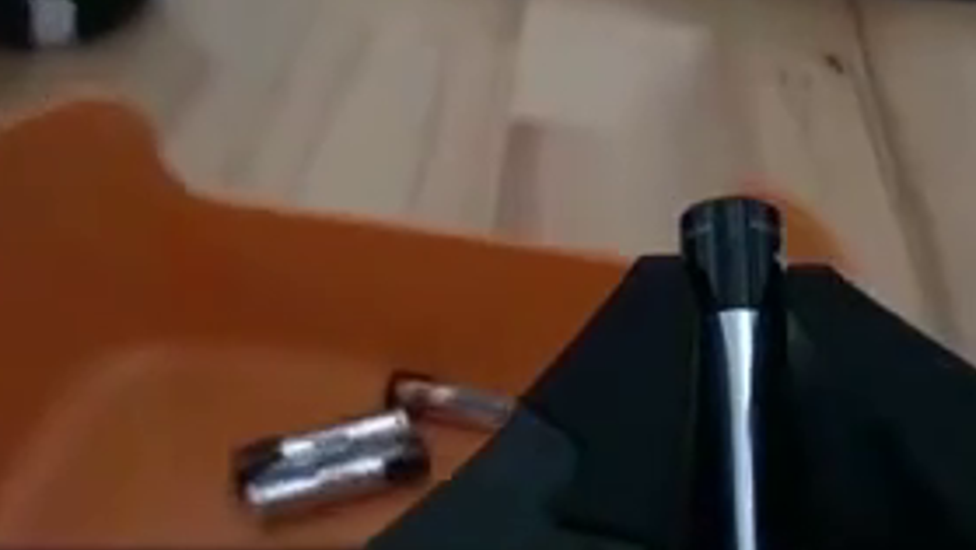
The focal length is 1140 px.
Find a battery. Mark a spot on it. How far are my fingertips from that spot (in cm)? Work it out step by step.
Where the fingertips would meet: pixel (731, 310), depth: about 11.0 cm
Battery: pixel (288, 492), depth: about 26.9 cm
Forward = object depth - fingertip depth = 26.9 - 11.0 = 15.9 cm
Right of the fingertips: about -9.1 cm
Down from the fingertips: about 7.2 cm
Straight-line distance = sqrt(forward^2 + right^2 + down^2) = sqrt(15.9^2 + (-9.1)^2 + 7.2^2) = 19.7 cm
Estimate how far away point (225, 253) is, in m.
0.298
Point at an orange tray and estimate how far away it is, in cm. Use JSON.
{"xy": [1, 415], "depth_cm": 26.6}
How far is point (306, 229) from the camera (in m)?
0.293
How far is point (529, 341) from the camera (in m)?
0.301
